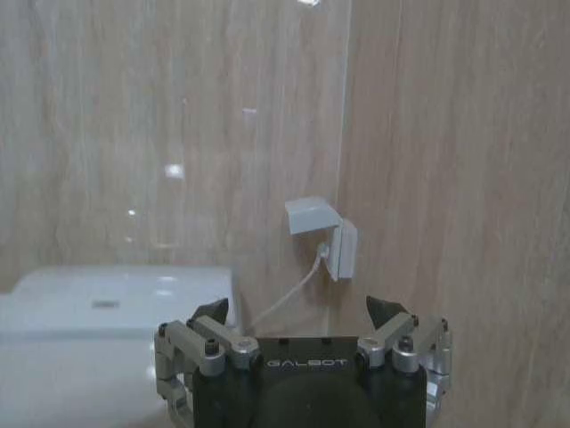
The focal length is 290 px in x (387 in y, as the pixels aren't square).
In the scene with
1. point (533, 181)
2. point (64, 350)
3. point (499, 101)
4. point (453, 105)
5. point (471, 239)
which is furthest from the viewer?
point (64, 350)

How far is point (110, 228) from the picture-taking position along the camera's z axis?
0.71 metres

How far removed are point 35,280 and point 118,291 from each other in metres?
0.19

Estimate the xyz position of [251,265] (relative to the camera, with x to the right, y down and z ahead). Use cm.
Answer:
(-9.6, 9.4, 77.3)

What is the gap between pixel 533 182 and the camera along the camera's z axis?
0.28 metres

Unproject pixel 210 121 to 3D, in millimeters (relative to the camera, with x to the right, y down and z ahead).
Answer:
(-188, -176, 705)

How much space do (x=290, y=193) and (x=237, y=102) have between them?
0.21 metres

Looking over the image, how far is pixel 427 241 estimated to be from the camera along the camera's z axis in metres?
0.42

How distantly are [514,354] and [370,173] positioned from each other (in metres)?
0.36

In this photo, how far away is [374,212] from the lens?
1.903ft

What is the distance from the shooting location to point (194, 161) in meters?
0.71

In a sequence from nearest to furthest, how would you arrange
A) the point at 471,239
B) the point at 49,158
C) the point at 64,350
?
the point at 471,239 < the point at 64,350 < the point at 49,158

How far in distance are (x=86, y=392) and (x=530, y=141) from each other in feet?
1.84

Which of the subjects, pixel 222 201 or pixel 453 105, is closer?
pixel 453 105

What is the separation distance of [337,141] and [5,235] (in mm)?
819

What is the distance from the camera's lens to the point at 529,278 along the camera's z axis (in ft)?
0.92

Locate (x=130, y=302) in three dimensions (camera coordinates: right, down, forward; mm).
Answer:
(-273, 110, 500)

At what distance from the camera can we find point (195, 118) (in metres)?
0.70

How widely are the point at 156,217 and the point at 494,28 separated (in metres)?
0.70

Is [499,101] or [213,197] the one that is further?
[213,197]

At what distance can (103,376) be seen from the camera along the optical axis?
0.39 meters

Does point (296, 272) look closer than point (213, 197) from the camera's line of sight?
No

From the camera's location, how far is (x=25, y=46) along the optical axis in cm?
63.1
